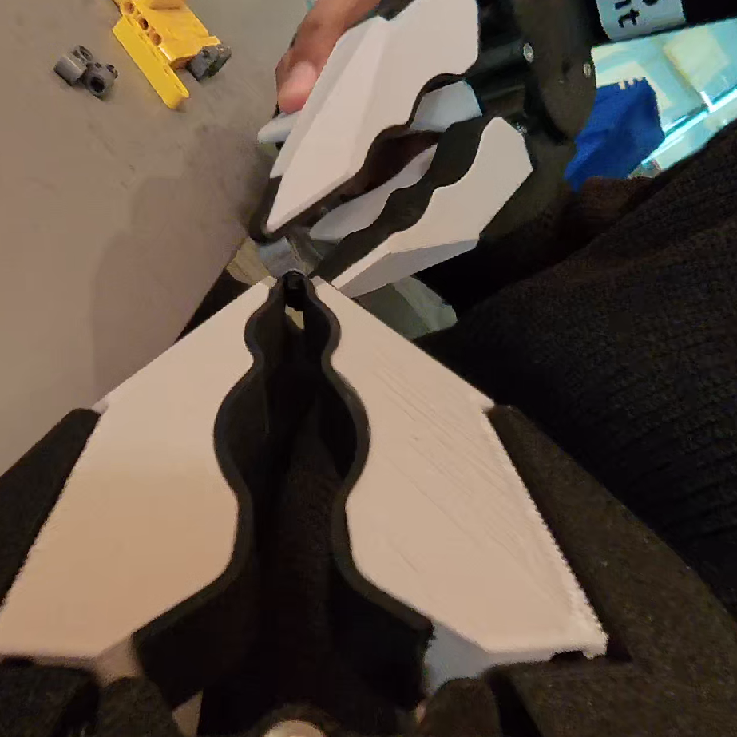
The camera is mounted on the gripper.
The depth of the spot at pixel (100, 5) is 24.0 centimetres.
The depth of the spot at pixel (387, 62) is 16.0 centimetres.
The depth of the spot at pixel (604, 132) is 163.3 centimetres.
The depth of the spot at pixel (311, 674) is 18.9 centimetres.
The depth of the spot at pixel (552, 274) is 33.4 centimetres.
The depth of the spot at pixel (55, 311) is 14.0 centimetres.
